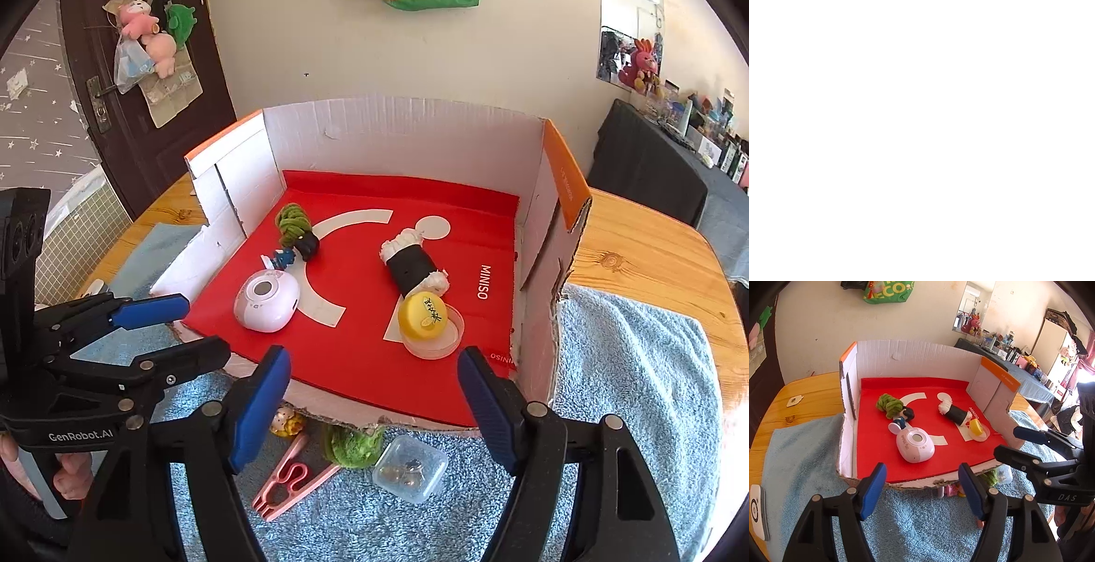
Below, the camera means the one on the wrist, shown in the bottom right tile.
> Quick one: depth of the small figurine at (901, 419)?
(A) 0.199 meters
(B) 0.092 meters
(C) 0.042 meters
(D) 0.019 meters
A
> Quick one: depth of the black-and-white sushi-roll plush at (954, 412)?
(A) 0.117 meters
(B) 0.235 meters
B
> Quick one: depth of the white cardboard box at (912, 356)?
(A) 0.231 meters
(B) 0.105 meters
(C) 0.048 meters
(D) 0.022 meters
A
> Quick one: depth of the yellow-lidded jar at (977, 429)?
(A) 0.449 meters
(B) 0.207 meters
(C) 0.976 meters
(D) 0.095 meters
B
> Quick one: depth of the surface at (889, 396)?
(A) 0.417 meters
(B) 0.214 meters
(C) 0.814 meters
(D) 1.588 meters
B
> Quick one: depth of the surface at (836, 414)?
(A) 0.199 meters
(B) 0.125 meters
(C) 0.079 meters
A
